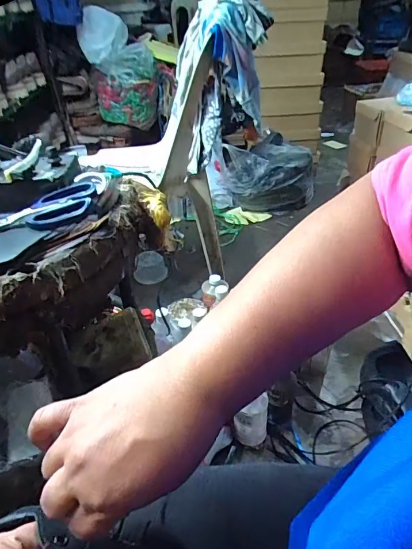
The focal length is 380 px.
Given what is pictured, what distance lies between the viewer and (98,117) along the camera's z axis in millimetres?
1668

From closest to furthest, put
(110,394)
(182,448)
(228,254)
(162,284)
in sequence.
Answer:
1. (182,448)
2. (110,394)
3. (162,284)
4. (228,254)

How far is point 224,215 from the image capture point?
1.599 metres

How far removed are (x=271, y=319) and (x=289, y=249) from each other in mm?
56

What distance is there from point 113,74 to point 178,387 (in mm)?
1651

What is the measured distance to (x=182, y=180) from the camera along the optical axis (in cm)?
93.2

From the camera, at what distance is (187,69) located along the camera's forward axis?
2.950 ft

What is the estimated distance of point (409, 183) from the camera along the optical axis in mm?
242

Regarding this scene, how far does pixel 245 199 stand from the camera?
159.8 cm

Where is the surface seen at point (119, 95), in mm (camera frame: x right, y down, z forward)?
(-365, -759, 1611)

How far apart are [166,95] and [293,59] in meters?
0.560

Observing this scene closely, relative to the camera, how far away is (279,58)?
1592 millimetres

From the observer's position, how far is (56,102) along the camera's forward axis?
1535mm

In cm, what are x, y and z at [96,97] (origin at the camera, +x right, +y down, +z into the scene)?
(-47.3, -76.4, 163.7)

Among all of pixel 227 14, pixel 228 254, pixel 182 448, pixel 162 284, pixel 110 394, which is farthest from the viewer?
pixel 228 254

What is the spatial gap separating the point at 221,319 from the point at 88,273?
0.201m

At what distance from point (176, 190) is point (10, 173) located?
537 mm

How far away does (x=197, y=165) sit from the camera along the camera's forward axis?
97.8 cm

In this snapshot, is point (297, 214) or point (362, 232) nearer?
point (362, 232)

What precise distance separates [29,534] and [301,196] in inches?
62.83

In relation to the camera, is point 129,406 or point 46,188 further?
point 46,188

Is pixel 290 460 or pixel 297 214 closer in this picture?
pixel 290 460

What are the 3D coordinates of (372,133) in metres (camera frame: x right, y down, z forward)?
(0.475, -0.402, 1.086)
